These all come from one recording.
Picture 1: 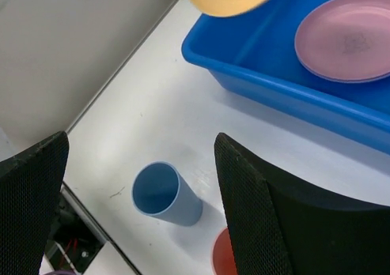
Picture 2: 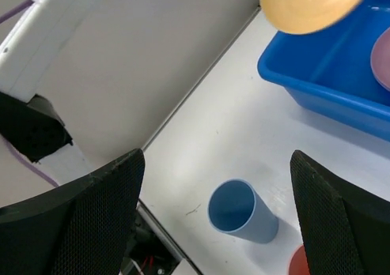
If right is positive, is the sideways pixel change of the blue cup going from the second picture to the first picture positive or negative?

Negative.

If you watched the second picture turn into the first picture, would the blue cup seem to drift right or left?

Left.

